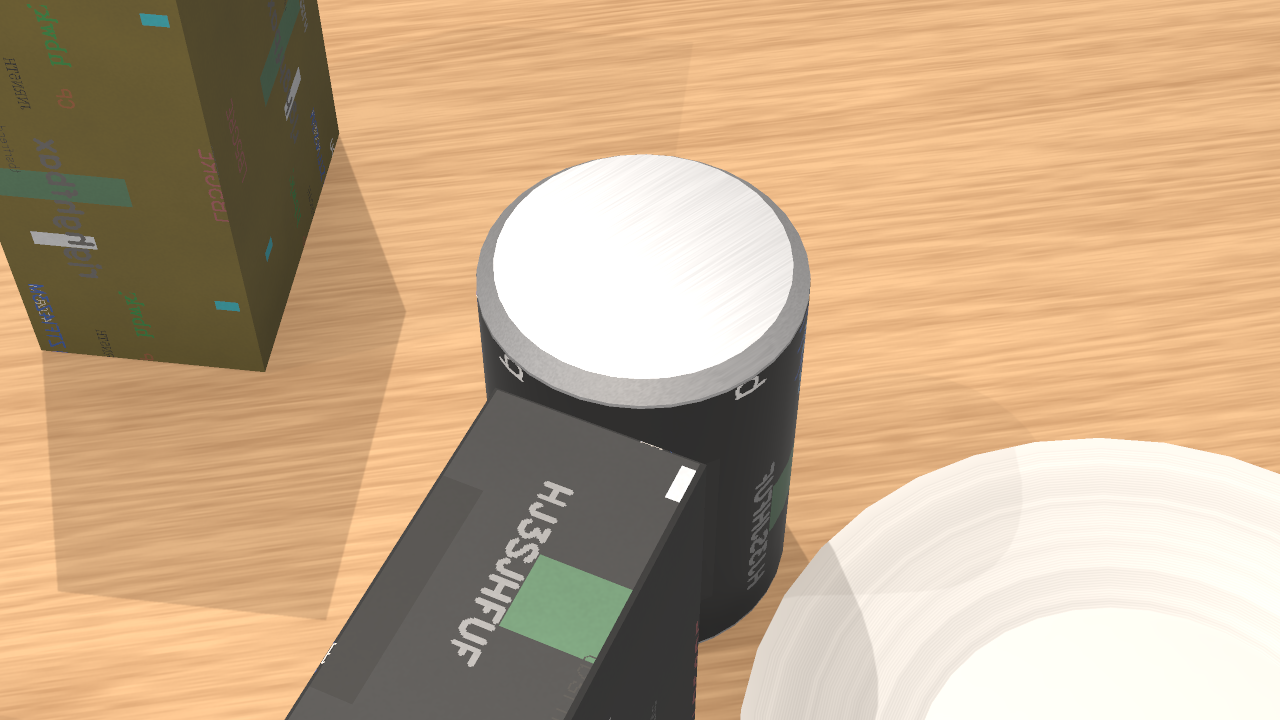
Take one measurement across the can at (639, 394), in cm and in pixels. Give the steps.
Real size ~ 7.1 cm
Endpoints: (485, 378), (797, 411)
Apparent size = sqrt((797 - 485)**2 + (411 - 378)**2) = 314 px
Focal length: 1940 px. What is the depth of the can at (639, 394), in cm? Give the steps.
Distance from the camera = focal length * real size / apparent size = 1940 * 7.1 / 314 = 43.9 cm
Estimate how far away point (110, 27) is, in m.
0.45
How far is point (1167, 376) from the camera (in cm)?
54.7
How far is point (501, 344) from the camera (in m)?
0.42
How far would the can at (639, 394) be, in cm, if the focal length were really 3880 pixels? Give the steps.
Distance from the camera = focal length * real size / apparent size = 3880 * 7.1 / 314 = 87.7 cm
